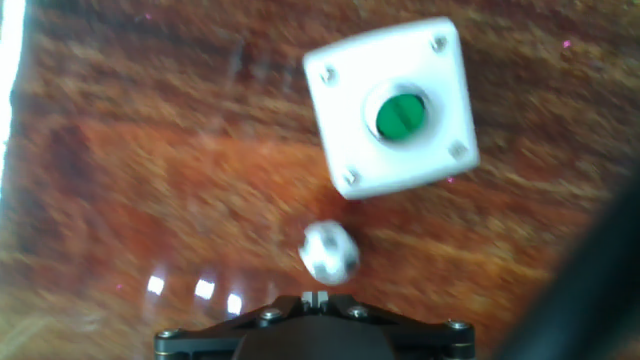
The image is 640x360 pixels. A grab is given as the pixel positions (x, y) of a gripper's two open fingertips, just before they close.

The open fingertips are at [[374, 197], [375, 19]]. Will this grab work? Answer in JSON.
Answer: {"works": true}

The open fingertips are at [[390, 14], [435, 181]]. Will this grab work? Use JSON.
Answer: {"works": true}

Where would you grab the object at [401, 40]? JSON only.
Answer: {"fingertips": [[302, 131], [474, 86]]}

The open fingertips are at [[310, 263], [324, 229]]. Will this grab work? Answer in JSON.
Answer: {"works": false, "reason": "too_narrow"}

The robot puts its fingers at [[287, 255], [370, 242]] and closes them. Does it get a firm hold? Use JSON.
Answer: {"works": true}

